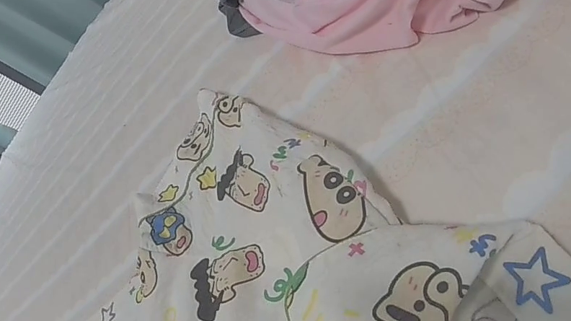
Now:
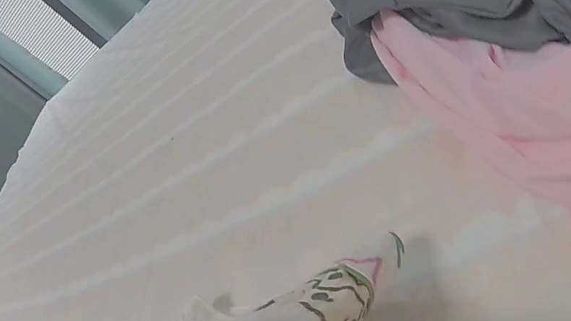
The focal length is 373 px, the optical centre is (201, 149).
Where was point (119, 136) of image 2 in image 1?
[81, 144]
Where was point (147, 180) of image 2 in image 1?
[112, 160]
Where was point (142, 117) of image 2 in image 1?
[97, 123]
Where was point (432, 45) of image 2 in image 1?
[272, 0]
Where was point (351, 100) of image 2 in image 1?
[236, 51]
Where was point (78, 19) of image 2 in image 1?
[15, 72]
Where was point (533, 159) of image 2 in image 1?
[327, 35]
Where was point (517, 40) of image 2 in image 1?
out of view
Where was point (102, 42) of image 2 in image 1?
[41, 89]
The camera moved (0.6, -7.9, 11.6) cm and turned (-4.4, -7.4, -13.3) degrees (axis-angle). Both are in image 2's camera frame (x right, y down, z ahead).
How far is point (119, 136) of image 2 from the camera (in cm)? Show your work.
Same point in image 1: (81, 144)
Lens distortion: small
Without the rotation = (81, 144) rotated by (4.4, 7.4, 13.3) degrees = (139, 95)
Parallax in y = 95 - 136 = -41 px
Pixels from centre = 95 - 149 = -54 px
Depth = (focal length * move down - pixels from centre * move ahead) / parallax = (373 * (-7.9) - (-54) * 11.6) / (-41) = (-2946.7 - (-626.4)) / (-41) = -2320.3 / (-41) = 56.6 cm
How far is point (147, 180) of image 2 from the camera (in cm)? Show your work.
Same point in image 1: (112, 160)
Lens distortion: small
Without the rotation = (112, 160) rotated by (4.4, 7.4, 13.3) degrees = (164, 117)
Parallax in y = 117 - 180 = -63 px
Pixels from centre = 117 - 149 = -32 px
Depth = (focal length * move down - pixels from centre * move ahead) / parallax = (373 * (-7.9) - (-32) * 11.6) / (-63) = (-2946.7 - (-371.2)) / (-63) = -2575.5 / (-63) = 40.9 cm
